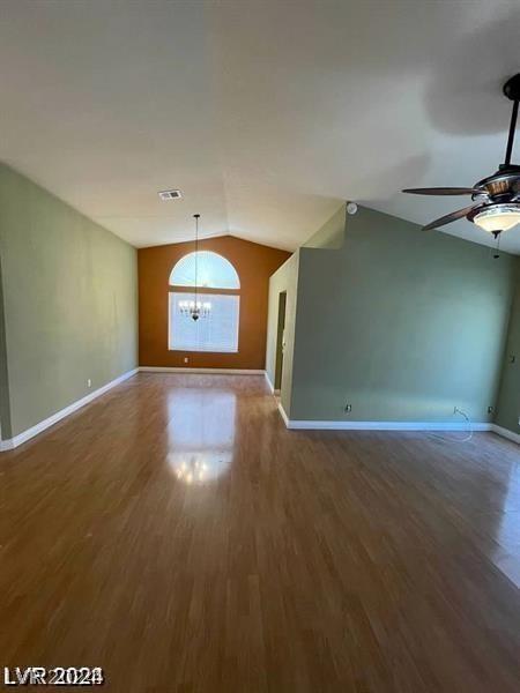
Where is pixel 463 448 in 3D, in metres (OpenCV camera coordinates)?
(2.65, 1.33, 3.96)

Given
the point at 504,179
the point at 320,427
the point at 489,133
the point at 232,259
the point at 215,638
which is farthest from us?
the point at 232,259

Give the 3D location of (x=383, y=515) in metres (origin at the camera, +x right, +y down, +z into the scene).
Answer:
(1.02, 1.40, 2.53)

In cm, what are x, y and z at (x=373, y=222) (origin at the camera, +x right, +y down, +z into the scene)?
(155, -169, 415)

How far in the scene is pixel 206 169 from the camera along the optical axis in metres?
3.67

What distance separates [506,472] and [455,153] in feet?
10.9

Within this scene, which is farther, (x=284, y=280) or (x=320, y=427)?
(x=284, y=280)

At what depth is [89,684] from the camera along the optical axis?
50.9 inches

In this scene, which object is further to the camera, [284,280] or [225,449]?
[284,280]

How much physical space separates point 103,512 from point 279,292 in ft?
15.0

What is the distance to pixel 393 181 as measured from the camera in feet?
10.9

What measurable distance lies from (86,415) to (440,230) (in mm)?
5718

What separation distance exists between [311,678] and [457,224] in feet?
14.9

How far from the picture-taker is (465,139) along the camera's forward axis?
244cm

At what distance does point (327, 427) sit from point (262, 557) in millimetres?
2585

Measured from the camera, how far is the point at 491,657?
1.48 metres

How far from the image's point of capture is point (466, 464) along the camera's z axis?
3514 millimetres

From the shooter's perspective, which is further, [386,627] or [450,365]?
[450,365]

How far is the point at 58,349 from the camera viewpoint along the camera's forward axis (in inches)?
165

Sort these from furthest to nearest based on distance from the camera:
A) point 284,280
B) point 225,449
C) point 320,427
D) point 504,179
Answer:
point 284,280 → point 320,427 → point 225,449 → point 504,179

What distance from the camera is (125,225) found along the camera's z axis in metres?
5.54

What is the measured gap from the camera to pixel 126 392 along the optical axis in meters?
5.80

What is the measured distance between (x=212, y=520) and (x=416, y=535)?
1.56 meters
